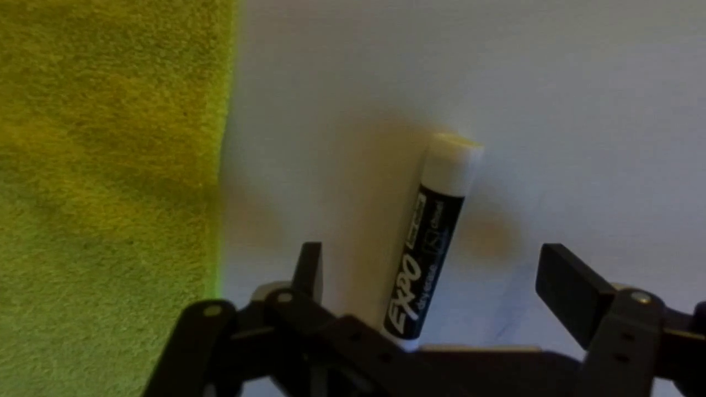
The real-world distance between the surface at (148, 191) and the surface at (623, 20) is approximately 7 inches.
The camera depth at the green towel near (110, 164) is 6 inches.
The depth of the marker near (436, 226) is 6 inches.
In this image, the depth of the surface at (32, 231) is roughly 7 inches.
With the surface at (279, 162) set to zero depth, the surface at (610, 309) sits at -2 inches.
